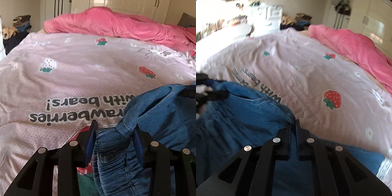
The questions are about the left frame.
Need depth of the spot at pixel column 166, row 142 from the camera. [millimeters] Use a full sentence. In this image, the depth of the spot at pixel column 166, row 142 is roughly 143 millimeters.
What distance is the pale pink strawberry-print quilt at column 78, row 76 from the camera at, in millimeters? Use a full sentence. The distance from the camera to the pale pink strawberry-print quilt at column 78, row 76 is 252 millimeters.
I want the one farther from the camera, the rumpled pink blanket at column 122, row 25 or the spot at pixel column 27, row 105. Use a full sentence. When the rumpled pink blanket at column 122, row 25 and the spot at pixel column 27, row 105 are compared by camera distance, the farther is the rumpled pink blanket at column 122, row 25.
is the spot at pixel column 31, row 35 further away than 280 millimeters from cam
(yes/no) Yes.
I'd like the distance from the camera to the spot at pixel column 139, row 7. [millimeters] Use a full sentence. From where the picture was taken, the spot at pixel column 139, row 7 is about 1749 millimeters away.
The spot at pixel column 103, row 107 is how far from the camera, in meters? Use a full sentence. From where the picture was taken, the spot at pixel column 103, row 107 is about 0.201 meters away.
